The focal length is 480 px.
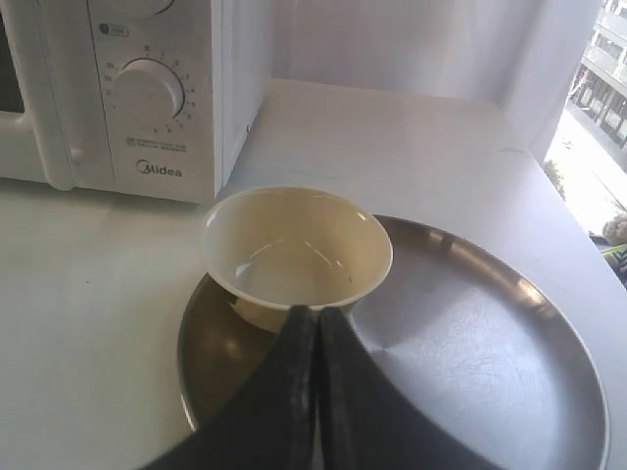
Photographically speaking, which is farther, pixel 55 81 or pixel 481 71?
pixel 481 71

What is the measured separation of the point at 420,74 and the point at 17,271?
2.198ft

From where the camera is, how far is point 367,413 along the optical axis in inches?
2.85

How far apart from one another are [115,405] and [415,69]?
2.303 feet

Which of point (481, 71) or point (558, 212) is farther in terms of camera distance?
point (481, 71)

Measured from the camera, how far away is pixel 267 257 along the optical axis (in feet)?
1.25

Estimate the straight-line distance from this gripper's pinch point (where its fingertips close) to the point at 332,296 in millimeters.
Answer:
243

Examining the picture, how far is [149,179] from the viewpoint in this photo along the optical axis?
418 mm

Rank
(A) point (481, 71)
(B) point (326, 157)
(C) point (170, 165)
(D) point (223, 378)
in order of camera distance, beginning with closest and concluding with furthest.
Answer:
(D) point (223, 378) < (C) point (170, 165) < (B) point (326, 157) < (A) point (481, 71)

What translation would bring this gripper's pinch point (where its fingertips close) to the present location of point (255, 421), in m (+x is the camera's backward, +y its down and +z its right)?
(0.050, -0.004, -0.010)

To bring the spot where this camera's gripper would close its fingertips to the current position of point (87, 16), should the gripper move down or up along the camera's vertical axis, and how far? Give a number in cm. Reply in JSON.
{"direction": "up", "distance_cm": 17.0}

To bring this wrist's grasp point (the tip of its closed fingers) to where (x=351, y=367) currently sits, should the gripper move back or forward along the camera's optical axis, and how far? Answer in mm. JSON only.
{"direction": "back", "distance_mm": 33}

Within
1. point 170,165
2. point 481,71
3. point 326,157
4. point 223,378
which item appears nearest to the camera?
point 223,378

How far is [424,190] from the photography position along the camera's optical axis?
52.7 centimetres

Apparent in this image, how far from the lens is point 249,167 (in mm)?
530

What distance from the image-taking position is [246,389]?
8.0 centimetres

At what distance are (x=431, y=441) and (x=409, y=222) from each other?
1.236ft

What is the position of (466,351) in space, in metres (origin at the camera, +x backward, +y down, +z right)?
(-0.342, 0.095, 0.109)

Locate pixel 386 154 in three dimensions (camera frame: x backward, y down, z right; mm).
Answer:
(-589, -75, 91)

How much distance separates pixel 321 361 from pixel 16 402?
0.27 meters

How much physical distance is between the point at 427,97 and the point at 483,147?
0.17m

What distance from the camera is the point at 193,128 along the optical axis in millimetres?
383

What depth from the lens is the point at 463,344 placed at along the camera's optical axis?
0.35 m

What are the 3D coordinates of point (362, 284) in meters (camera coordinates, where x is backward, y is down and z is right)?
(-0.341, 0.049, 0.036)

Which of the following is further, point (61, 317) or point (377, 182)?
point (377, 182)

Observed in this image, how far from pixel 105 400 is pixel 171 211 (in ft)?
0.65

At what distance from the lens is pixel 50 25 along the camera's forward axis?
328 millimetres
